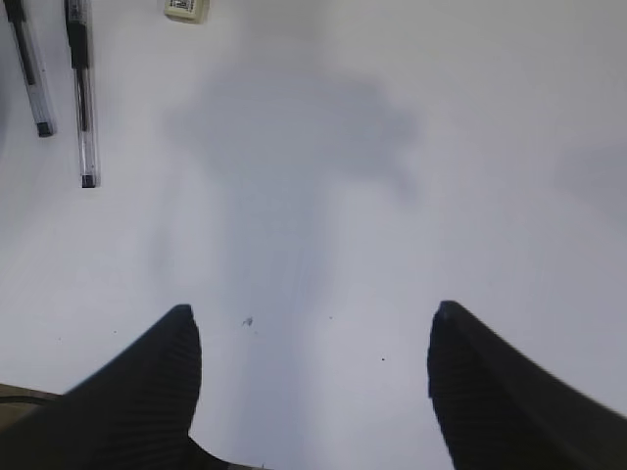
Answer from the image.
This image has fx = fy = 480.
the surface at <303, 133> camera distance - 12.9 inches
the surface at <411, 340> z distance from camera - 12.7 inches
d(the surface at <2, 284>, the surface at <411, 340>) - 11.3 inches
